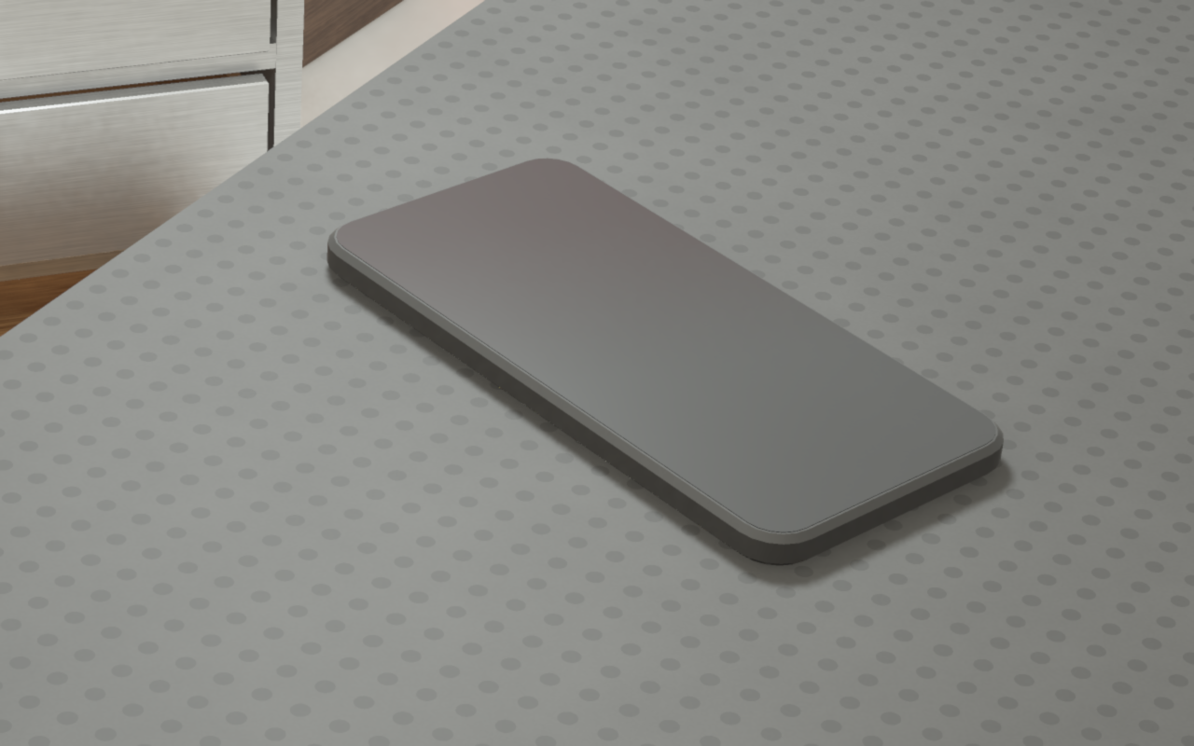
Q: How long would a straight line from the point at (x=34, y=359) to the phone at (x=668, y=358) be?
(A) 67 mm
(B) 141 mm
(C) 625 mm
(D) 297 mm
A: (B) 141 mm
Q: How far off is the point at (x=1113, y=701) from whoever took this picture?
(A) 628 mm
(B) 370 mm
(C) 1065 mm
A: (A) 628 mm
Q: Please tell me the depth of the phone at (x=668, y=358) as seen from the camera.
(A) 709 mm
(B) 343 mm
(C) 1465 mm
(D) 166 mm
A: (A) 709 mm
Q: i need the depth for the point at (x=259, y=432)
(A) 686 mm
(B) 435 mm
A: (A) 686 mm
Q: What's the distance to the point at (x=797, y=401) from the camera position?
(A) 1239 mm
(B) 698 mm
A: (B) 698 mm
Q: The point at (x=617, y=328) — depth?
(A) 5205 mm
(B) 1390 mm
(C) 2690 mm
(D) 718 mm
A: (D) 718 mm
